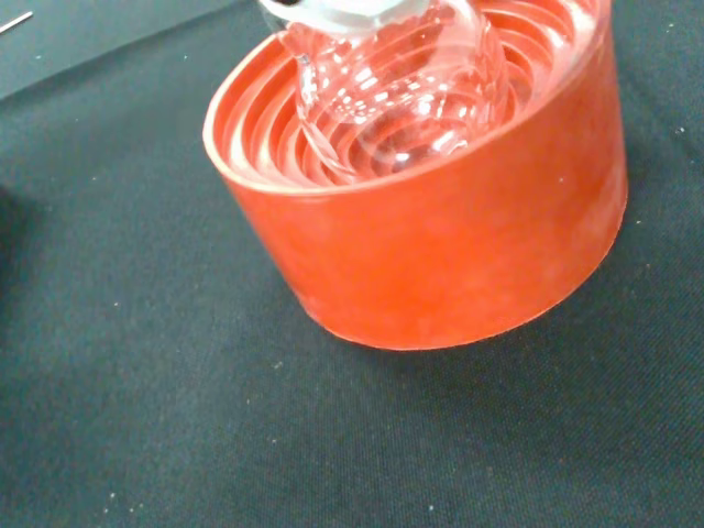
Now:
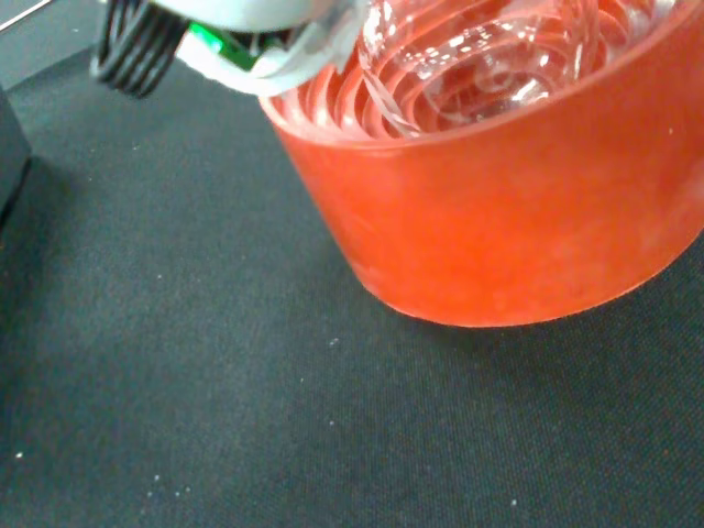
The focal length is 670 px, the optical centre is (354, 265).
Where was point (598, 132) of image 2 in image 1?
[497, 183]
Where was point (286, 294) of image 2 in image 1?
[236, 320]
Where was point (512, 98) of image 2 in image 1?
[433, 144]
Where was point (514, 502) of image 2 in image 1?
[431, 507]
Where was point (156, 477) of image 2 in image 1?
[112, 495]
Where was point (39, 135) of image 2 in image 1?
[0, 163]
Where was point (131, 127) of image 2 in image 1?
[90, 156]
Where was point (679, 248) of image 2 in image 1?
[579, 278]
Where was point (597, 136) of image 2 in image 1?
[496, 186]
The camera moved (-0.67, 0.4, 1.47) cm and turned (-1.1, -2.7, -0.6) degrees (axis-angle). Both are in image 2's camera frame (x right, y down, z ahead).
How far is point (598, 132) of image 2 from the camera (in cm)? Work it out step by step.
In image 1: (497, 183)
Lens distortion: small
Corrected for the turn = (497, 183) rotated by (1.1, 2.7, 0.6) degrees = (532, 171)
Parallax in x = 532 − 598 = -66 px
Pixels from centre = 532 − 354 = 178 px
Depth = (focal length × move right − pixels from centre × move ahead) / parallax = (670 × (-0.67) − 178 × 1.47) / (-66) = (-448.9 − 261.66) / (-66) = -710.56 / (-66) = 10.8 cm
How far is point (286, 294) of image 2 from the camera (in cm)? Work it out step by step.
In image 1: (236, 320)
Lens distortion: small
Corrected for the turn = (236, 320) rotated by (1.1, 2.7, 0.6) degrees = (268, 306)
Parallax in x = 268 − 286 = -18 px
Pixels from centre = 268 − 354 = -86 px
Depth = (focal length × move right − pixels from centre × move ahead) / parallax = (670 × (-0.67) − (-86) × 1.47) / (-18) = (-448.9 − (-126.42)) / (-18) = -322.48 / (-18) = 17.9 cm
